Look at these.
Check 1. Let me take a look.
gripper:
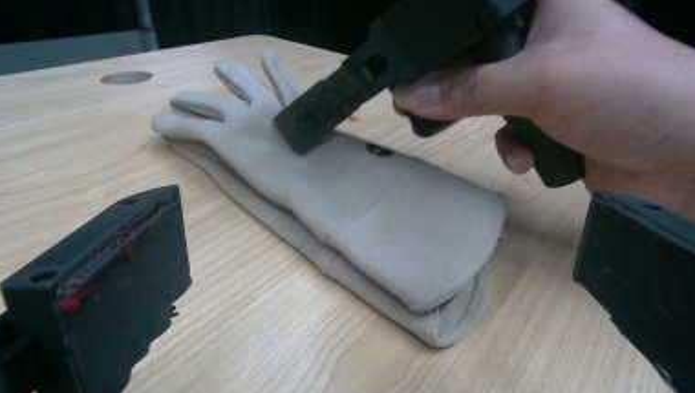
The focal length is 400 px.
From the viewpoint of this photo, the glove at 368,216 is 18.6 cm away.
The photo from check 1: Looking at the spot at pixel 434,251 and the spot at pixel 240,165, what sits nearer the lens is the spot at pixel 434,251.
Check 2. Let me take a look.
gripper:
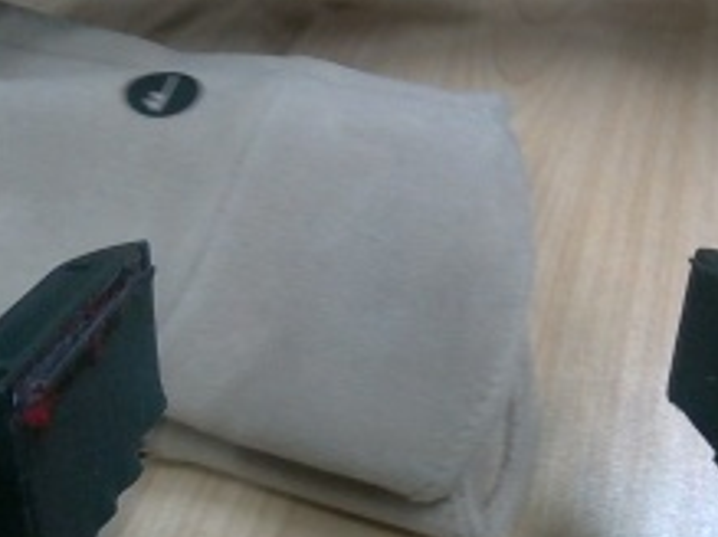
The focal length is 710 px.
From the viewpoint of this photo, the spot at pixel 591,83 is 19.0 cm away.
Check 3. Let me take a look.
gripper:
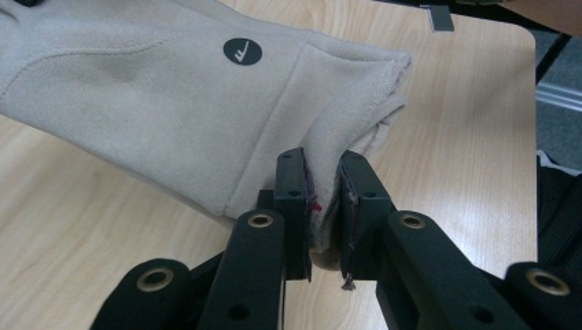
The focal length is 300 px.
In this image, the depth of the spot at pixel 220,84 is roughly 13.6 cm.
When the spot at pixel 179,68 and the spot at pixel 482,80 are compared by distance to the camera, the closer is the spot at pixel 179,68.
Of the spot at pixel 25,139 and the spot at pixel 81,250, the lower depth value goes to the spot at pixel 81,250.
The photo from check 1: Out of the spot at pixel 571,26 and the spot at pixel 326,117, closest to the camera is the spot at pixel 571,26.
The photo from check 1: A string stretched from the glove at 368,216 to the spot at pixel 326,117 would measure 5.3 cm.
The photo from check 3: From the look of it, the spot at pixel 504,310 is 4.7 cm from the camera.
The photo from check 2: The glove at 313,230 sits 13.1 cm from the camera.
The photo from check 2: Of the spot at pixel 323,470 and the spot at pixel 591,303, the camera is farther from the spot at pixel 591,303.
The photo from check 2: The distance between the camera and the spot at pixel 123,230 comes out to 13.1 cm.
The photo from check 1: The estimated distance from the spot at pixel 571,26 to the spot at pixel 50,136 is 33.7 cm.
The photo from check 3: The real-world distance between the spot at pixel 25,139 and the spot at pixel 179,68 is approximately 26.2 cm.
